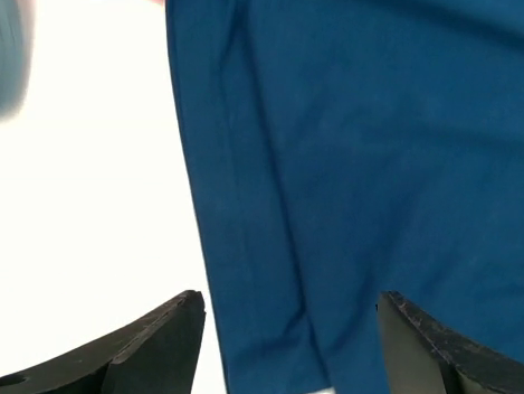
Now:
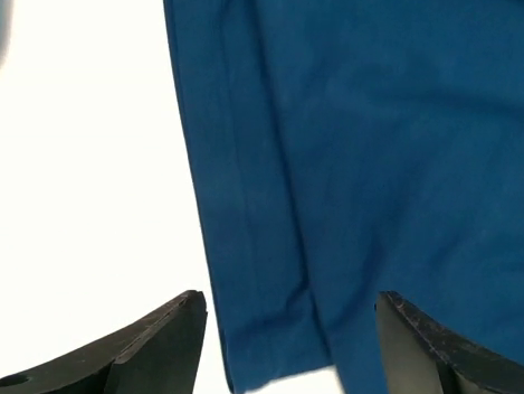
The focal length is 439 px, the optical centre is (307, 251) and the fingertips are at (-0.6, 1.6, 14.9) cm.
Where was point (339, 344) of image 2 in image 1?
[336, 366]
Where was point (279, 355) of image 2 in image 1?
[279, 378]
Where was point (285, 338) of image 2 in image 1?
[284, 361]
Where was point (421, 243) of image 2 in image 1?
[413, 270]
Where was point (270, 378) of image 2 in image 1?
out of view
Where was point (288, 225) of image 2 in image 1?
[286, 254]
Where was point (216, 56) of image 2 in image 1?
[216, 99]
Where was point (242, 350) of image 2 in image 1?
[243, 374]
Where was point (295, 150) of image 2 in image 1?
[291, 185]
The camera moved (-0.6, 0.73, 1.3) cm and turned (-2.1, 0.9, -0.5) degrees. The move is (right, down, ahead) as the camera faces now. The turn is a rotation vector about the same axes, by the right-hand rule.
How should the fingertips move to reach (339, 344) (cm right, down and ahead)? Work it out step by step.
In image 1: (336, 366)
Lens distortion: small, but the parallax is too slight for a reliable depth
Estimated depth ≈ 26.5 cm
Right of the camera = (x - centre x) · depth / focal length = (339 - 307) · 26.5 / 439 = 1.9 cm
Down from the camera = (y - centre y) · depth / focal length = (344 - 251) · 26.5 / 439 = 5.6 cm
From the fingertips = (right, down, depth) - fingertips = (1.9, 5.6, 26.5) - (-0.6, 1.6, 14.9) = (2.5, 4.0, 11.6) cm
Between the fingers? no
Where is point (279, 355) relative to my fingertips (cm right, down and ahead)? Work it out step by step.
In image 1: (279, 378)
Lens distortion: small
Corrected for the turn = (279, 378) rotated by (2.1, -0.9, 0.5) degrees = (271, 361)
Parallax in x = 271 - 279 = -8 px, too small to triangulate
Estimated depth ≈ 26.4 cm
Right of the camera = (x - centre x) · depth / focal length = (279 - 307) · 26.4 / 439 = -1.7 cm
Down from the camera = (y - centre y) · depth / focal length = (355 - 251) · 26.4 / 439 = 6.3 cm
From the fingertips = (right, down, depth) - fingertips = (-1.7, 6.3, 26.4) - (-0.6, 1.6, 14.9) = (-1.1, 4.7, 11.5) cm
Between the fingers? no
